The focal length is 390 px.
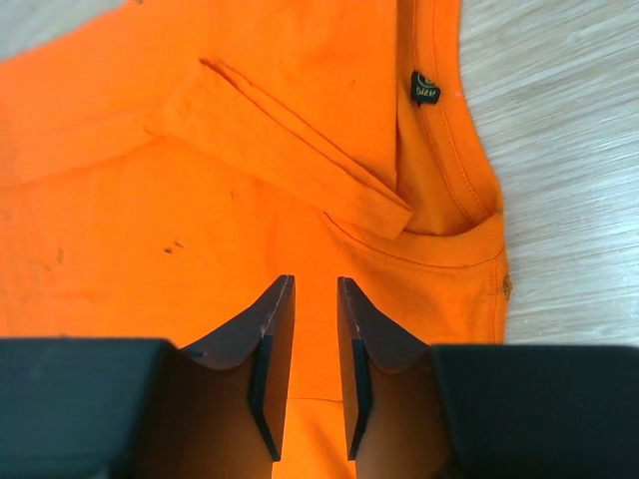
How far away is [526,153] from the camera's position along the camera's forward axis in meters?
0.188

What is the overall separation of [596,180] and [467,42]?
3.54 inches

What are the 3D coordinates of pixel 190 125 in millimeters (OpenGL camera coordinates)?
(-89, 77, -265)

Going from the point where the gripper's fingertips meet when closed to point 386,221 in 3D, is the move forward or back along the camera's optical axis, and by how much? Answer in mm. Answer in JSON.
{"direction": "forward", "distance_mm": 70}

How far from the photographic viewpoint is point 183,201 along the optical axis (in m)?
0.284

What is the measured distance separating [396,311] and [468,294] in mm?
42

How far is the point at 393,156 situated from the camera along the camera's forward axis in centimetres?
21.0

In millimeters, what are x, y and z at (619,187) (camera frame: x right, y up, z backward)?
(134, 23, -173)

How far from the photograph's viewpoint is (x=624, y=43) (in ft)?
0.546

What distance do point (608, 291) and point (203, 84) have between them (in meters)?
0.255

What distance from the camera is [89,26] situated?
304 mm

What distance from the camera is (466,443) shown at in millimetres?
30

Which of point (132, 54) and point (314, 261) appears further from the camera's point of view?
point (132, 54)

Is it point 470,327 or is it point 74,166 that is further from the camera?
point 74,166

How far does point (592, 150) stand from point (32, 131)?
1.398 ft

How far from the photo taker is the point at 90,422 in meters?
0.031

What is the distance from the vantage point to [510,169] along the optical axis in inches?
7.55

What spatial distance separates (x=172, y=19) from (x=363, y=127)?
162 mm

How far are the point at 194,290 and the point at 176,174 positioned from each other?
3.42 inches

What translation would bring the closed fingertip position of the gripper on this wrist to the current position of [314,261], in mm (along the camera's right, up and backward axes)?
(-2, 4, -95)

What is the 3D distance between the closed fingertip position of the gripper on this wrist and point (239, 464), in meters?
0.086

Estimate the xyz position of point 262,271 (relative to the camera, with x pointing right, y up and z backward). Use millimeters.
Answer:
(-40, -22, -263)

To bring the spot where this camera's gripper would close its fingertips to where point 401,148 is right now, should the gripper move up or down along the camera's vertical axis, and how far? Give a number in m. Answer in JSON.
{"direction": "up", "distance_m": 0.067}

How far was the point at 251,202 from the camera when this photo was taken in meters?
0.258

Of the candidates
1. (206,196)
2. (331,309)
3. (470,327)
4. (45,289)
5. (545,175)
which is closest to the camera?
(545,175)

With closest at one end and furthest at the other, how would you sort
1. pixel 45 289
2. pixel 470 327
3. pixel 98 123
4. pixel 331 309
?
1. pixel 470 327
2. pixel 331 309
3. pixel 98 123
4. pixel 45 289

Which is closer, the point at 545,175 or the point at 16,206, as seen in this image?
the point at 545,175
